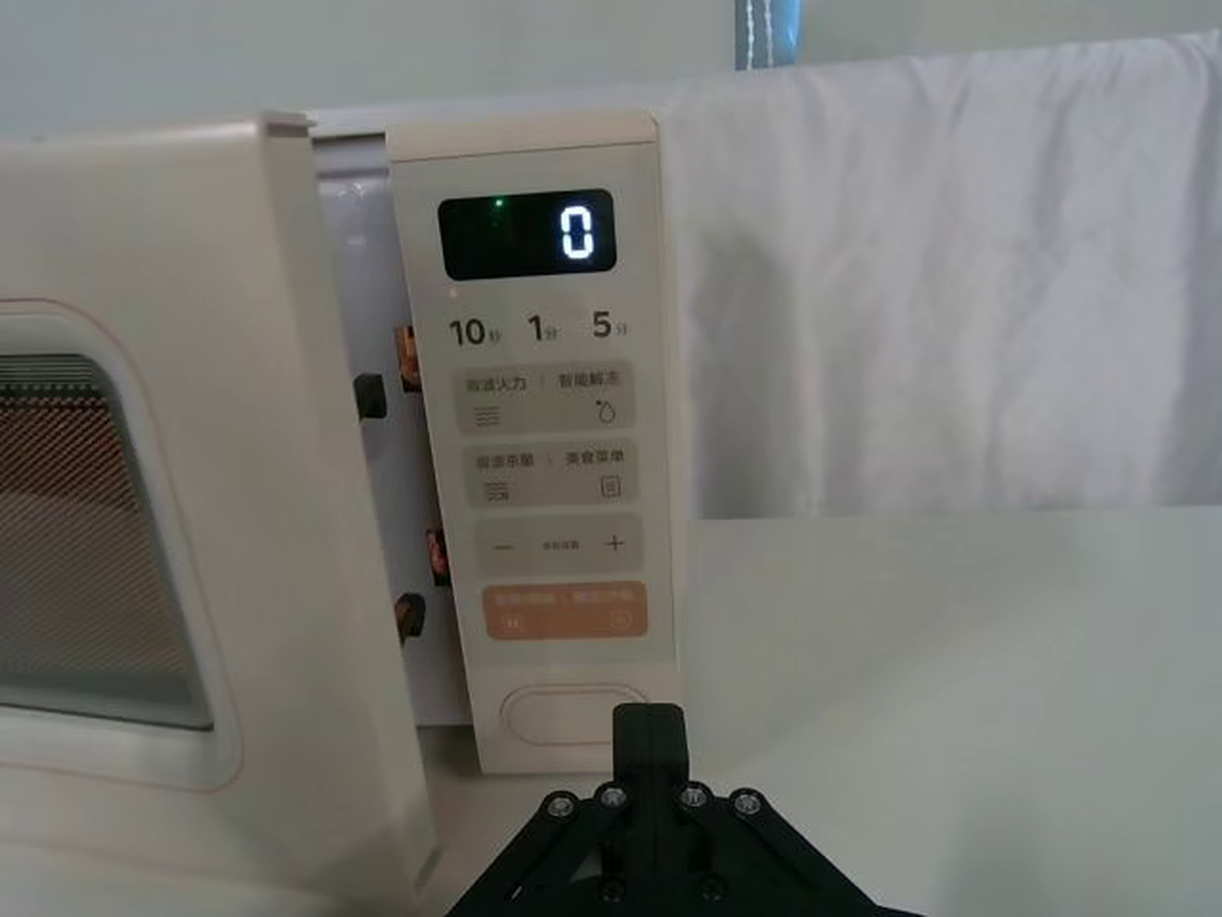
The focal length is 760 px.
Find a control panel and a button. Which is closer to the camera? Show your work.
Control panel: pixel (556, 440), depth ≈ 24.8 cm
Button: pixel (569, 717), depth ≈ 28.8 cm
Depths: 24.8 < 28.8
Answer: control panel
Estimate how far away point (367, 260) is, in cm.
23.2
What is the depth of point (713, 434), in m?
0.611
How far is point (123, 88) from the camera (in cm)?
76.2
